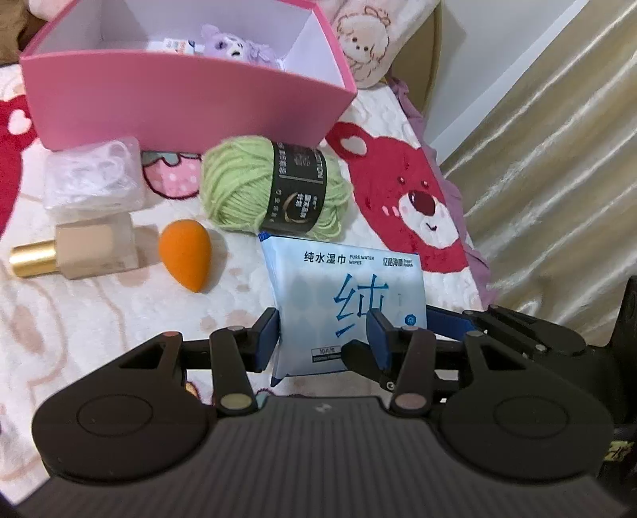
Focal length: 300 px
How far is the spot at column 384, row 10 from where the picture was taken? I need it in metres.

That's 0.329 metres.

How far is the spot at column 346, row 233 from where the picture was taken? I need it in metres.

That's 0.294 metres.

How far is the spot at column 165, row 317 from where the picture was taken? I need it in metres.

That's 0.187 metres.

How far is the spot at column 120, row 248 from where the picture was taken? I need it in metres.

That's 0.172 metres.

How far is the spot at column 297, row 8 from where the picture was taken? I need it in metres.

That's 0.290 metres.

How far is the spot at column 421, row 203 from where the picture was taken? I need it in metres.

That's 0.368 metres.

